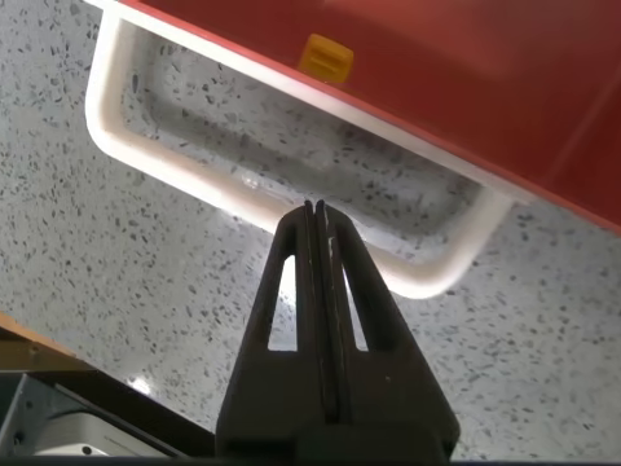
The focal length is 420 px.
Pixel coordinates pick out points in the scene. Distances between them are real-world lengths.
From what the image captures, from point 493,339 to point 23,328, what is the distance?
25.4 centimetres

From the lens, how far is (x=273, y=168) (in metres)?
0.184

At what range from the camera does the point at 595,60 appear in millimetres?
155

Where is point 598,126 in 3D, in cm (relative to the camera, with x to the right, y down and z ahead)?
(10.2, -3.8, 15.7)

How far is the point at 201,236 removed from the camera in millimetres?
198

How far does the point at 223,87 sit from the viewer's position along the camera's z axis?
0.576 ft

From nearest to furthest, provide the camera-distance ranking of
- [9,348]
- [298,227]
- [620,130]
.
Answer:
[298,227] < [620,130] < [9,348]

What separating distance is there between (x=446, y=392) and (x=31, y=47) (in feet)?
0.826

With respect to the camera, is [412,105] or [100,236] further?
[100,236]

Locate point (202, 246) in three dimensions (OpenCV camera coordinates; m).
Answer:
(-0.052, 0.007, 0.199)

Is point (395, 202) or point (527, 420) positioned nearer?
point (395, 202)

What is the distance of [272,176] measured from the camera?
0.185 meters

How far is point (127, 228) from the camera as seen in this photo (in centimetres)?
20.1

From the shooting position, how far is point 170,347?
22.0cm

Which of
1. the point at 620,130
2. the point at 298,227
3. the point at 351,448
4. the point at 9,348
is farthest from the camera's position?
the point at 9,348

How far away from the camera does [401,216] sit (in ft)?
0.605

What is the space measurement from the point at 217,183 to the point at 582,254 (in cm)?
15.1

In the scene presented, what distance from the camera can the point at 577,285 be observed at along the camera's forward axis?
0.185 metres

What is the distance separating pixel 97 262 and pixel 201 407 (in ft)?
0.322

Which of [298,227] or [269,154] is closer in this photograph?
[298,227]

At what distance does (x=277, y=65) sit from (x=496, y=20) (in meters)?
0.091

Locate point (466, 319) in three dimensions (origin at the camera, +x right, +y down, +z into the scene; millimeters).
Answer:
(70, 39, 196)
